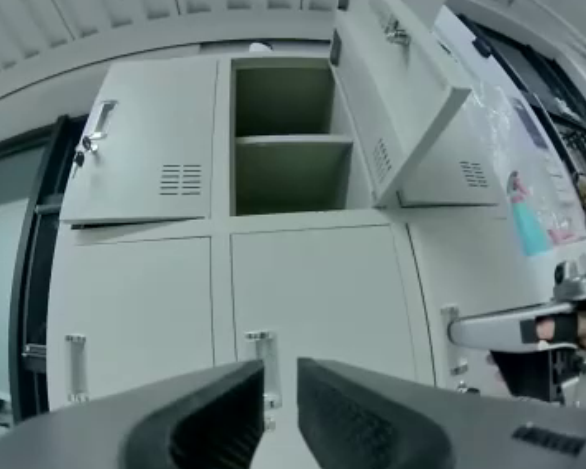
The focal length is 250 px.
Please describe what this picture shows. The picture shows a light-coloured locker cabinet with one upper door standing open to reveal an empty shelved compartment, viewed from above two dark gripper fingers.
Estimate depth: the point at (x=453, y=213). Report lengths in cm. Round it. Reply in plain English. The point at (x=453, y=213) lies at roughly 42 centimetres from the camera.
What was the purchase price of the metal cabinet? The price of the cabinet cannot be determined from the photo.
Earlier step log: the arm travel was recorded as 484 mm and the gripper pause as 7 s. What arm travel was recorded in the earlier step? The recorded arm travel was 484 mm.
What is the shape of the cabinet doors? Rectangular, with straight edges
